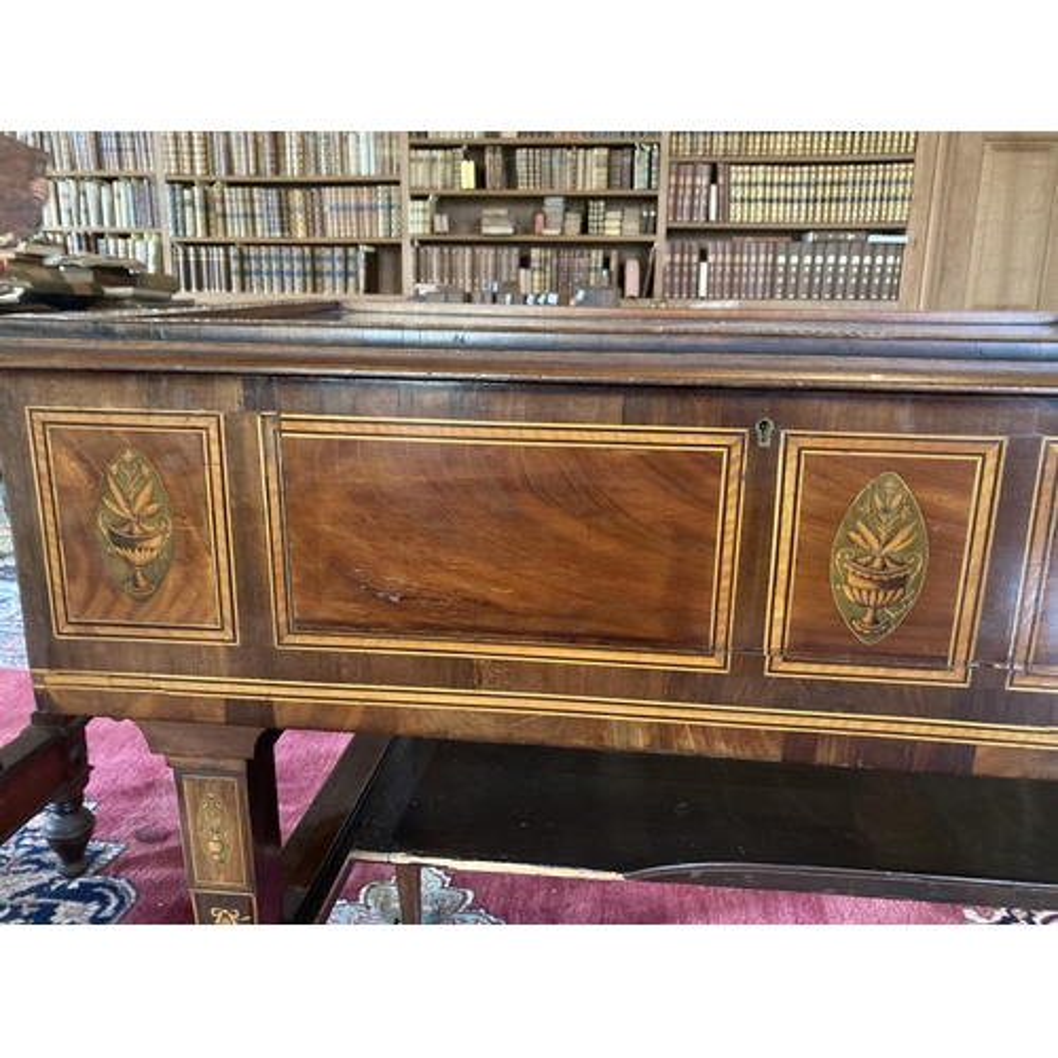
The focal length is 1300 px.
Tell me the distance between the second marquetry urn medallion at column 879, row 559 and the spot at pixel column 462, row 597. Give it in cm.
They're about 40.0 cm apart.

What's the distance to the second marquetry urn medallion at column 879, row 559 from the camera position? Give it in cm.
That's 122.5 cm.

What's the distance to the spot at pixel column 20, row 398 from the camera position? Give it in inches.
50.3 in.

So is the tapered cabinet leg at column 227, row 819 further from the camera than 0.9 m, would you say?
yes

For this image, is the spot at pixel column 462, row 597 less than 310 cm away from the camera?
yes

